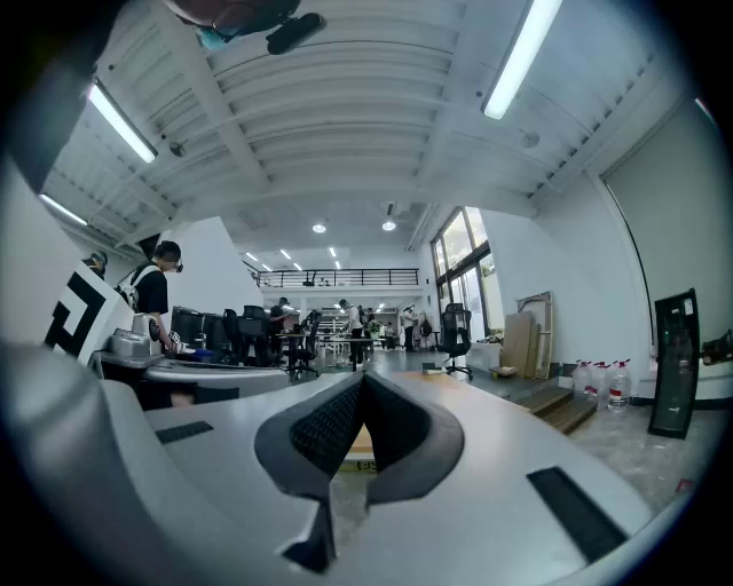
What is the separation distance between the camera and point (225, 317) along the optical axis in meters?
2.287

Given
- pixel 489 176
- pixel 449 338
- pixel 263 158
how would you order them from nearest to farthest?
pixel 263 158 → pixel 489 176 → pixel 449 338

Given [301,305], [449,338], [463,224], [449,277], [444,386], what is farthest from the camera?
[301,305]

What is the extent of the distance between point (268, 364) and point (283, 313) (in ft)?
7.173

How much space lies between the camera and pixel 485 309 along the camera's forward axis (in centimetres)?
373.8

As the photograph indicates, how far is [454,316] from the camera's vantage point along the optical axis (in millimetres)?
2594

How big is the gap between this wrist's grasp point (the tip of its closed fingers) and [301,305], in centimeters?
680.9

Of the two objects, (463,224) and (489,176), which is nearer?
(489,176)

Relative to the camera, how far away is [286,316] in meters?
4.047

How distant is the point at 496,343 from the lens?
2493 millimetres

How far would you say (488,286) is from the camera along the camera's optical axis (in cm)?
369.4

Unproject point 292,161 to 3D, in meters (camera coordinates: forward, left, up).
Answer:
(1.605, 0.837, 1.431)

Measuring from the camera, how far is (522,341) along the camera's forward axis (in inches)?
80.19

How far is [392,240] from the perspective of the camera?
6.993 meters

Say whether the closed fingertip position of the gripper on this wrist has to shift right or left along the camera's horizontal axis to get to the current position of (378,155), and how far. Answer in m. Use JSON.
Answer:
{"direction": "right", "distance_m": 0.135}

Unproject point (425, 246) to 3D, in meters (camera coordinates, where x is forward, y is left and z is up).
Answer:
(7.014, -2.494, 1.777)

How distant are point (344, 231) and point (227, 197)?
5.245m

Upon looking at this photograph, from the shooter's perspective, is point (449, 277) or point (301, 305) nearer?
point (449, 277)

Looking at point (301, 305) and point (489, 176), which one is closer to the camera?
point (489, 176)

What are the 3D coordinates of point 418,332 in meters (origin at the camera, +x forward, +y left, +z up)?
(6.069, -1.898, -1.620)

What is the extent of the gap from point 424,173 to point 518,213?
1694mm

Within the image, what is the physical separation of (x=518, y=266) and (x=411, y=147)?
2.593 meters

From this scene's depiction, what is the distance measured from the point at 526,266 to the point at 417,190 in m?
2.221

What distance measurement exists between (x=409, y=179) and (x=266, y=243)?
21.990 feet

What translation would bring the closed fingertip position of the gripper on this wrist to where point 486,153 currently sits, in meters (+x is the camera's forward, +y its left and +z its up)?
(1.317, -1.362, 1.582)

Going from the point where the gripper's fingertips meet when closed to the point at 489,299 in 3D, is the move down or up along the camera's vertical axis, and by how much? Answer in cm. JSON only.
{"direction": "down", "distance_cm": 21.2}

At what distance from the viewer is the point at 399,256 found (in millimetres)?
7196
